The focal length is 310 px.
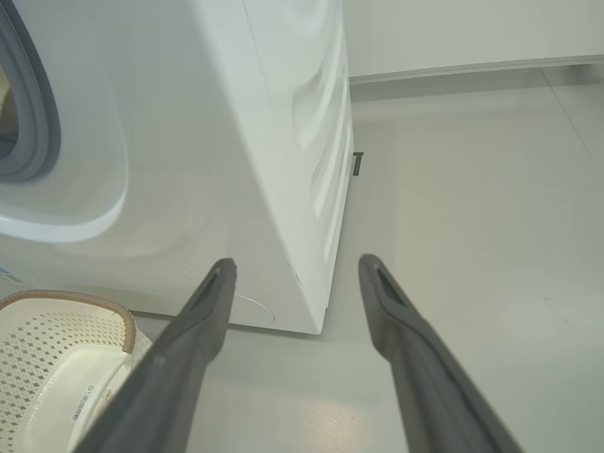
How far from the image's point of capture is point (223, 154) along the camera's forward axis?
196 millimetres

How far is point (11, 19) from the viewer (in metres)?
0.17

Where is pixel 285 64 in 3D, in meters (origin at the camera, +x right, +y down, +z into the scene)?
(-0.013, -0.132, 0.250)

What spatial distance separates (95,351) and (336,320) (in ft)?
1.27

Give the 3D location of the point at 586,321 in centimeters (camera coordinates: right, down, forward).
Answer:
(37.0, 12.3, 39.4)

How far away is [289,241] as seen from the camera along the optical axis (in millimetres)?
281

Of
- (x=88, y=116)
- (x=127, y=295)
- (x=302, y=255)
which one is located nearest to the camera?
(x=88, y=116)

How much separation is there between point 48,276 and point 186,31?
1.587 feet

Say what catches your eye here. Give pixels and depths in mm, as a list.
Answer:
- grey seal (39, 113): 222 mm
- washing machine (248, 157): 203 mm

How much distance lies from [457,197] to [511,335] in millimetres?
257

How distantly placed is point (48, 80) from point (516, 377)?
536 mm

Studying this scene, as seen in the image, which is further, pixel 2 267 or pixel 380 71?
pixel 380 71

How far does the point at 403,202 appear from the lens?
0.59m

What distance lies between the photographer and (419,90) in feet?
2.74

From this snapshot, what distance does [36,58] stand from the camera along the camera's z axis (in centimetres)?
18.5

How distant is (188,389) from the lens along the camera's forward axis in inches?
2.67

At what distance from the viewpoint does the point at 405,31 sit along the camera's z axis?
0.68 m

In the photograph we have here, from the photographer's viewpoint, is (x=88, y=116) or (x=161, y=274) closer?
(x=88, y=116)
